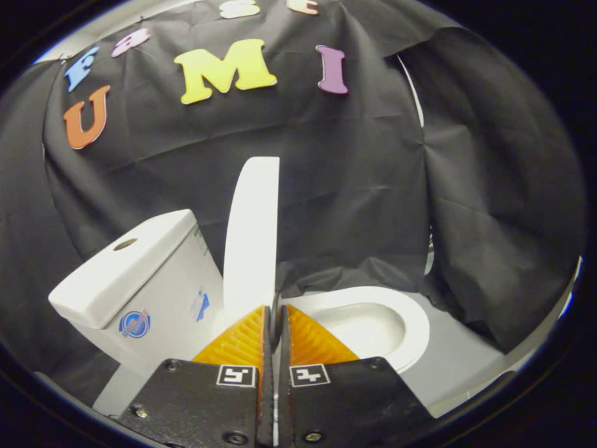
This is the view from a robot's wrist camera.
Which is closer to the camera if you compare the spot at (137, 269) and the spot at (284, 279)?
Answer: spot at (137, 269)
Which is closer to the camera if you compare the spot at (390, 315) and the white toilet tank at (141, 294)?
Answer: white toilet tank at (141, 294)
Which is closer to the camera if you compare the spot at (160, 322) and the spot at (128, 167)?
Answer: spot at (160, 322)
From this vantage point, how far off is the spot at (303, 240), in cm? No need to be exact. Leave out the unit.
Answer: 109
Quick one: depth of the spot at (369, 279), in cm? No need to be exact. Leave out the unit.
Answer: 118
